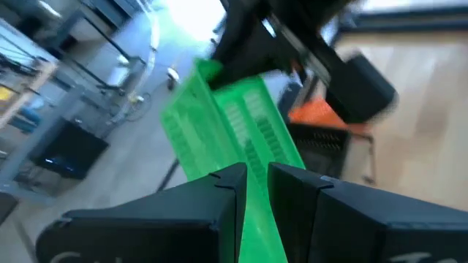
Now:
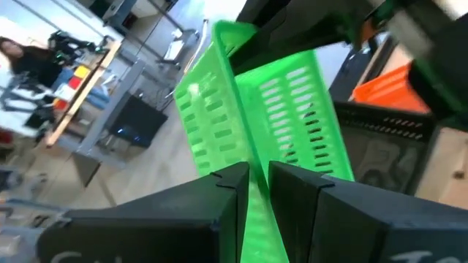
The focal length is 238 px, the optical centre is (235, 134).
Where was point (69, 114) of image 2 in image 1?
out of view
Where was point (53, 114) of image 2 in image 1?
out of view
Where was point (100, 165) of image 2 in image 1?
[18, 203]
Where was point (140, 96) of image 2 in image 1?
[78, 122]
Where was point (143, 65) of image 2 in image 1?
[82, 90]
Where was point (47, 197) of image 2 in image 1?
out of view
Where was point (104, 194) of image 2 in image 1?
[20, 238]
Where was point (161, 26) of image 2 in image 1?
[105, 52]
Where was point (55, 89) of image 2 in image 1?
out of view
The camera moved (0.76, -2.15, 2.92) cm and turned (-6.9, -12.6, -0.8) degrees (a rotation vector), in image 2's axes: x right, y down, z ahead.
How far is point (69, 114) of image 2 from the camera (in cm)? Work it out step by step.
In image 1: out of view, so can't triangulate
Estimated depth ~ 226.3 cm
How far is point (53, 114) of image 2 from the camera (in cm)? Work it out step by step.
In image 1: out of view, so can't triangulate
Estimated depth ~ 248.6 cm
